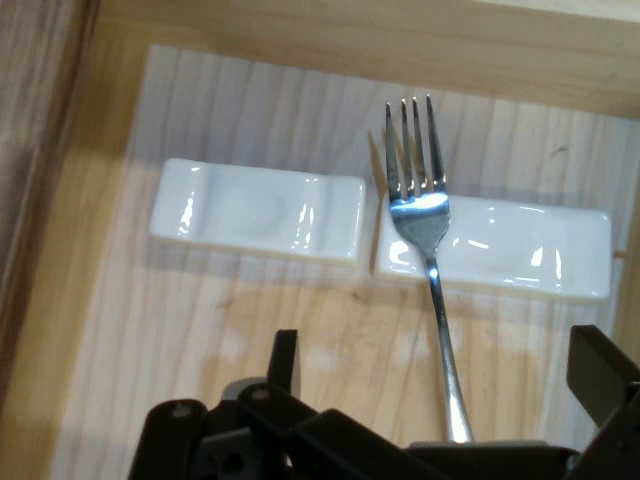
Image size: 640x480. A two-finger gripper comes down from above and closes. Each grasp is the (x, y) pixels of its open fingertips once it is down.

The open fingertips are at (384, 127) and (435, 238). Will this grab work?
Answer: No

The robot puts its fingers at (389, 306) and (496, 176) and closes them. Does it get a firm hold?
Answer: Yes

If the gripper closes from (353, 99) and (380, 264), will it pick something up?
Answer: No

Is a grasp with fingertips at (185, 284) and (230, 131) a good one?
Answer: Yes

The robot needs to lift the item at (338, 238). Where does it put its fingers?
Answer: [[253, 278], [271, 151]]

